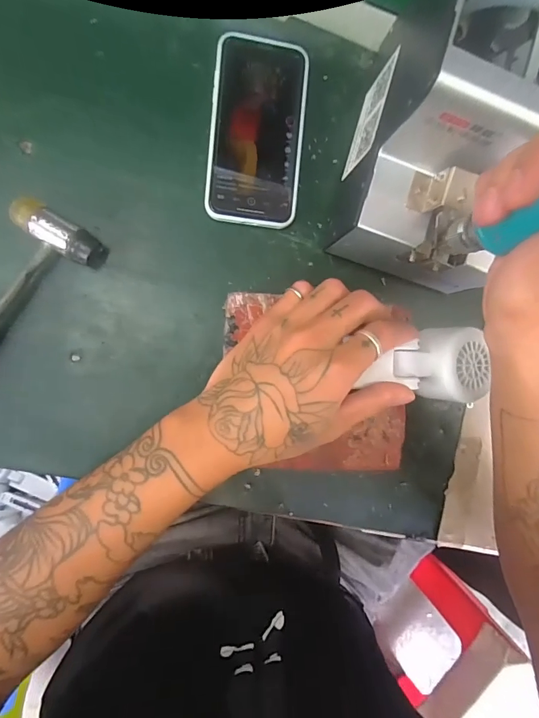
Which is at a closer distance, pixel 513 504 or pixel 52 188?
pixel 513 504

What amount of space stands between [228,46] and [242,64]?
0.055 feet

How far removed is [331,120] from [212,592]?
44.6cm

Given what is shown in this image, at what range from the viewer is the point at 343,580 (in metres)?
0.488

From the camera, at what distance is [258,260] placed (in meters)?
0.344

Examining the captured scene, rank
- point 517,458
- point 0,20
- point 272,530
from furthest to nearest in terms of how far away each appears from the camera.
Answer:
point 272,530, point 0,20, point 517,458

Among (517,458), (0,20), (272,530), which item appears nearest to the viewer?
(517,458)

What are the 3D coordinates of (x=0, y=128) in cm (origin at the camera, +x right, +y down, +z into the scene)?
(-20.2, -17.4, 30.8)

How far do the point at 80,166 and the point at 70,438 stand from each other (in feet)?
0.702

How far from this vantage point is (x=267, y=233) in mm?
343

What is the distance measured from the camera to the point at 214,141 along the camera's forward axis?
327 mm

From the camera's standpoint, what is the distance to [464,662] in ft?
2.368

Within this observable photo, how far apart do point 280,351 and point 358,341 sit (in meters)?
0.048

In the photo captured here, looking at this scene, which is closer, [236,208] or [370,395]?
[370,395]

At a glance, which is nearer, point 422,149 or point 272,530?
point 422,149

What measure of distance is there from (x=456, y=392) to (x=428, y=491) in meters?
0.119

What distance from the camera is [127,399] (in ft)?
1.077

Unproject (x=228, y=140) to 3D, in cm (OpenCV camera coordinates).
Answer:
(-3.3, -17.5, 32.8)

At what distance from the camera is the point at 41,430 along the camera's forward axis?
1.033 feet

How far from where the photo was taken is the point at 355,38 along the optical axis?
350mm

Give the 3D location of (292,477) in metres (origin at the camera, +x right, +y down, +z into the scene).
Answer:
(0.020, 0.102, 0.353)

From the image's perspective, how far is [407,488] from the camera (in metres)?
0.367

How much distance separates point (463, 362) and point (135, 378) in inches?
9.98
